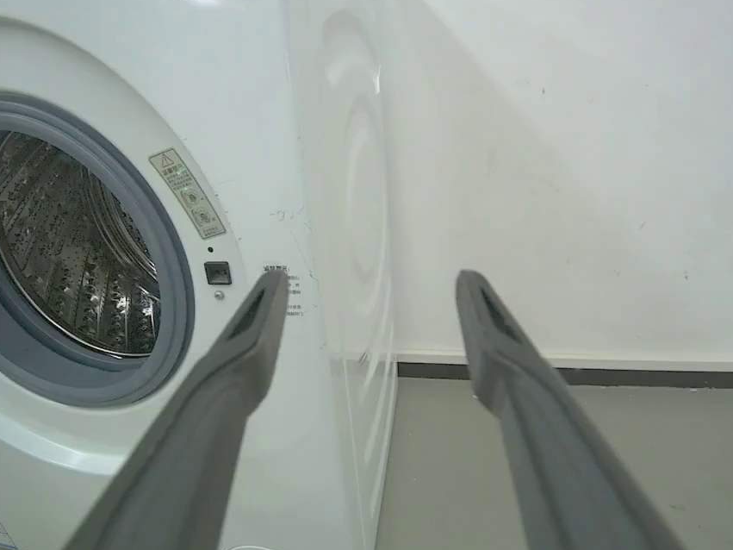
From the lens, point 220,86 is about 12 in away.
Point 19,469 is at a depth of 21 in.
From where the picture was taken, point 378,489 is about 25 in away.
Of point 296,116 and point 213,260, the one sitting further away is point 213,260.
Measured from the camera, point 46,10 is 12 in away.
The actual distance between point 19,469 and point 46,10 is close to 21 in.
